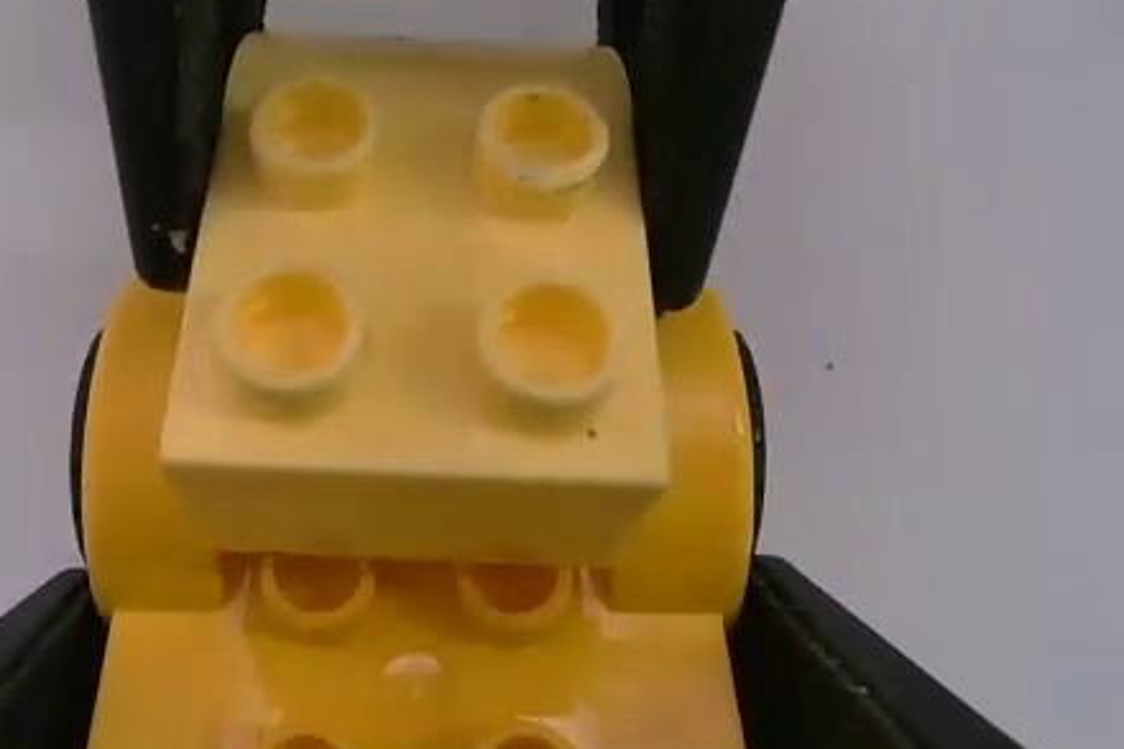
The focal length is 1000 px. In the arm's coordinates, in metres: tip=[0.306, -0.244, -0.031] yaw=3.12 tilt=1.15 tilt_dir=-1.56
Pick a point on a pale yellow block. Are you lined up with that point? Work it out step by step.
Pale yellow block: pixel (410, 310)
Going straight down, the gripper lands at: (422, 619)
Offset right in the picture ≈ 0.002 m
Offset up in the picture ≈ 0.008 m
Picture right, in the arm's axes = (cos(yaw), sin(yaw)) = (cos(3.12), sin(3.12)) = (-1.000, 0.022)
Picture up, in the arm's axes = (-sin(yaw), cos(yaw)) = (-0.022, -1.000)
Move = offset right × picture right + offset up × picture up = 0.002 × (-1.000, 0.022) + 0.008 × (-0.022, -1.000) = (-0.002, -0.008) m
New position = tip + move = (0.306, -0.244) + (-0.002, -0.008) = (0.304, -0.252) m
Length of the move = √((-0.002)² + (-0.008)²) = 0.008 m
Lined up (within 0.02 m)? 0.008 < 0.02, so yes
